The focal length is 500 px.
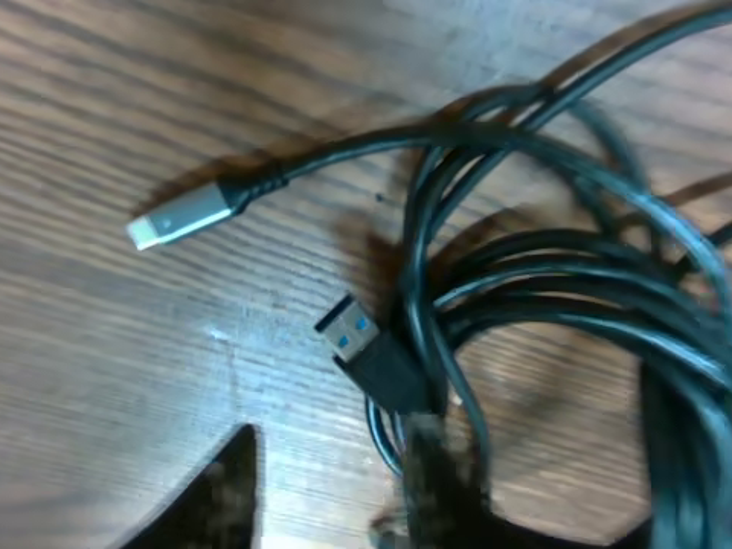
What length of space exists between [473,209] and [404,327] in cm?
3.6

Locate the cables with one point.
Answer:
[561, 305]

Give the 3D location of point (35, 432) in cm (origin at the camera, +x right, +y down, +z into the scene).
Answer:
(-11.0, 5.3, 15.7)

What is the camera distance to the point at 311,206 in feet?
0.423

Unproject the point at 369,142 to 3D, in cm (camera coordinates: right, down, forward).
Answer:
(0.1, -3.2, 12.1)

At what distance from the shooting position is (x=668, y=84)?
12.2cm

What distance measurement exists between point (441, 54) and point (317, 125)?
33 millimetres

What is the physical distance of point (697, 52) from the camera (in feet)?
0.391

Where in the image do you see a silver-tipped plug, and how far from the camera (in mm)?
(176, 226), 122 mm

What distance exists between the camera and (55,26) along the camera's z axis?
0.348 ft

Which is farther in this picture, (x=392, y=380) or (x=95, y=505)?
(x=95, y=505)

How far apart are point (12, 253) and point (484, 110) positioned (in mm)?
129

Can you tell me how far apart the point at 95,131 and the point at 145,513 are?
0.138 metres

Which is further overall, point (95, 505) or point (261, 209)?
point (95, 505)

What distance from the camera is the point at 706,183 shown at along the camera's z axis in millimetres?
134

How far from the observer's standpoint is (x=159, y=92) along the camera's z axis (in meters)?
0.114

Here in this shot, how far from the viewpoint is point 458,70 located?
0.383 ft

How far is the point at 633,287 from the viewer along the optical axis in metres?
0.130

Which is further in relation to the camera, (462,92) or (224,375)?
(224,375)

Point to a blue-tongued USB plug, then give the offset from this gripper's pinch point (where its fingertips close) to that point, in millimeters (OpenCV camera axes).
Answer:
(359, 339), offset (5, -16, 42)
